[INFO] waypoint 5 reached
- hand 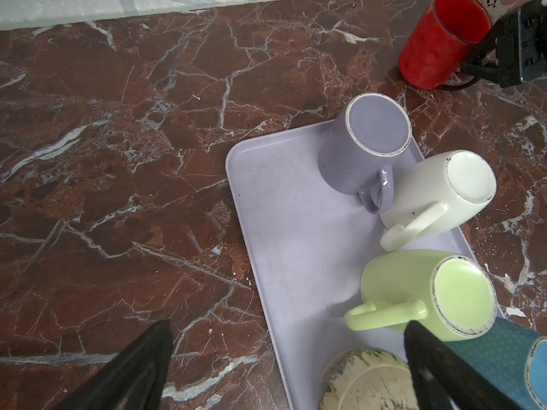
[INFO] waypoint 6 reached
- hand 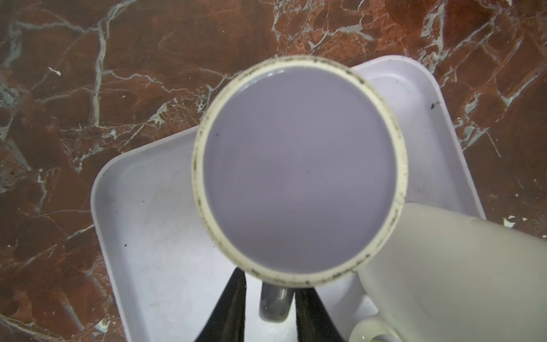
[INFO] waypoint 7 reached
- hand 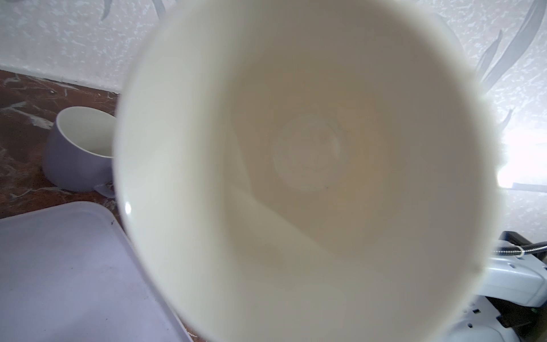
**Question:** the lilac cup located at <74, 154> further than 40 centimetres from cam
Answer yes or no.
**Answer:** no

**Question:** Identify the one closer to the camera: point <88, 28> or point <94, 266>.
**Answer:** Point <94, 266>, I think.

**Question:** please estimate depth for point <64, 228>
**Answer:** Its depth is about 24.6 centimetres.

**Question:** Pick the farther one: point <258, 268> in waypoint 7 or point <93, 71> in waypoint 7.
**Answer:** Point <93, 71> in waypoint 7 is further away.

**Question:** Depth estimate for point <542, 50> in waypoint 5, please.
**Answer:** It's 20.8 centimetres away.

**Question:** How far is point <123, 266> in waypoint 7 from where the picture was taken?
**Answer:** Roughly 27.0 centimetres.

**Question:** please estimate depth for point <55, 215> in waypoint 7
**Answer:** It's 24.6 centimetres away.

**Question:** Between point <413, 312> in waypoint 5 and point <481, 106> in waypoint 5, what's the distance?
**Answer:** It's about 39.4 centimetres.

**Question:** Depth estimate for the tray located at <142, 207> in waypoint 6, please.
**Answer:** 15.4 centimetres from the camera.

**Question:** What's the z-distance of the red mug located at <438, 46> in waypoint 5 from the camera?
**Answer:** Estimated at 30.2 centimetres.

